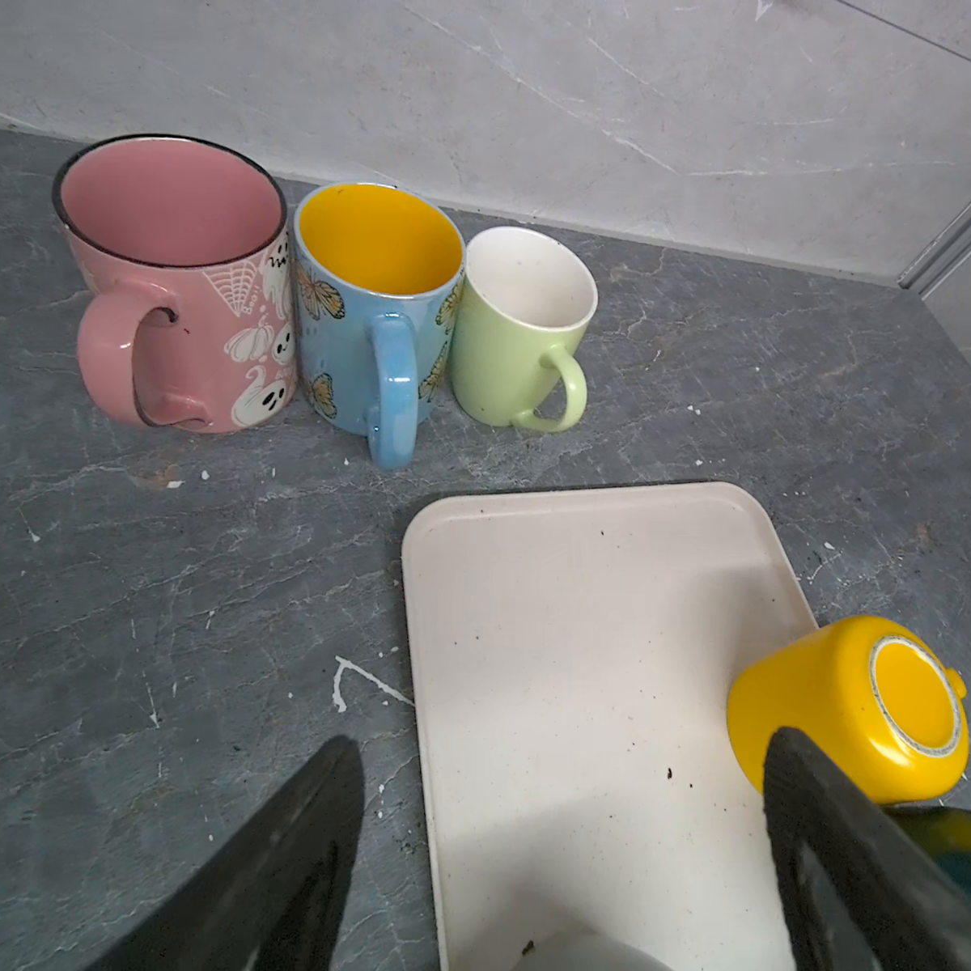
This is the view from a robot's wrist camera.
(1) relative to the beige tray @ (x=591, y=608), is the yellow mug @ (x=861, y=685) left or right in the picture?
Solution: Right.
(2) Considering only the image's vertical axis, to reach the beige tray @ (x=591, y=608), which way does the pale green mug @ (x=532, y=294) need to move?
Solution: Down.
(3) Please state whether the blue butterfly mug @ (x=381, y=248) is down or up from the yellow mug @ (x=861, y=685) in the image frame.
Solution: Up.
(4) Please indicate whether the gripper jaws are to the right or left of the pale green mug @ (x=532, y=294) in the image.
Solution: Right.
(5) I need the blue butterfly mug @ (x=381, y=248) lined up with the gripper without moving the gripper. Should I move it left or right, as it appears in the image?
Solution: Right.
